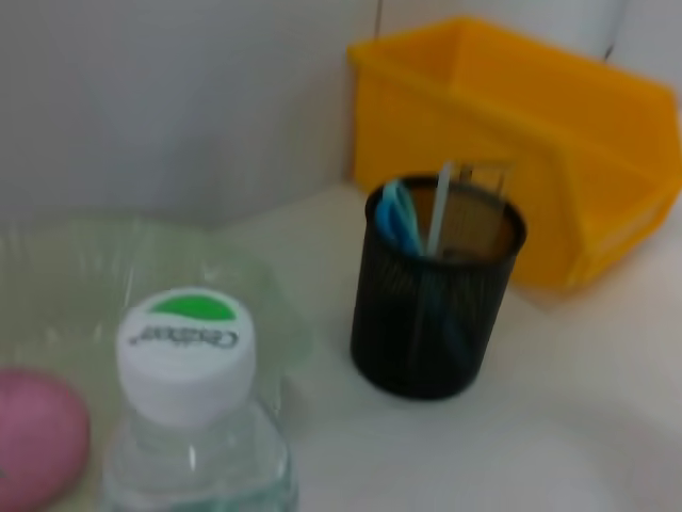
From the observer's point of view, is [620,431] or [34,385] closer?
[34,385]

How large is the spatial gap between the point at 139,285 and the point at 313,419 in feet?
0.45

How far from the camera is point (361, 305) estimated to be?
1.144 feet

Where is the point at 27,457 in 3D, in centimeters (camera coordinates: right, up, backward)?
(-12.9, -8.3, -27.5)

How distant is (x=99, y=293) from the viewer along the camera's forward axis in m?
0.39

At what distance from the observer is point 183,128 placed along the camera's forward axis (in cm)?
40.7

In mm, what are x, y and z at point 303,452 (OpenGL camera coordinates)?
(-16, -99, -334)

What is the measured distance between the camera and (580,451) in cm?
34.7

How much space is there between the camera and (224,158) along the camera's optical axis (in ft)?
1.45

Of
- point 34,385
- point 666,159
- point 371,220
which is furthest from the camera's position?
point 666,159

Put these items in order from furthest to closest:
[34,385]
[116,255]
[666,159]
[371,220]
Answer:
1. [666,159]
2. [116,255]
3. [371,220]
4. [34,385]

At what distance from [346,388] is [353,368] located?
0.052 ft

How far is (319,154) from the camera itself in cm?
50.0

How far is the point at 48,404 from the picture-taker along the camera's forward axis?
28.8 centimetres

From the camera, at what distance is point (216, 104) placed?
0.41 metres

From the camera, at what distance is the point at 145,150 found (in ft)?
1.30

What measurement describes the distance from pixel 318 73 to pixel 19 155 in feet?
0.67

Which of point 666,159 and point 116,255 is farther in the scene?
point 666,159

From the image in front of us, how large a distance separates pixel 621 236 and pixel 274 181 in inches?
9.50

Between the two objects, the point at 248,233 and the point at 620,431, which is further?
the point at 248,233

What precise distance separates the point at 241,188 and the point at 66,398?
0.689 ft

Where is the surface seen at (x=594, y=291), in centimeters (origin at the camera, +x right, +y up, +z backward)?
(18.1, -2.3, -45.6)

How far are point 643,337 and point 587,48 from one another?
0.40 metres
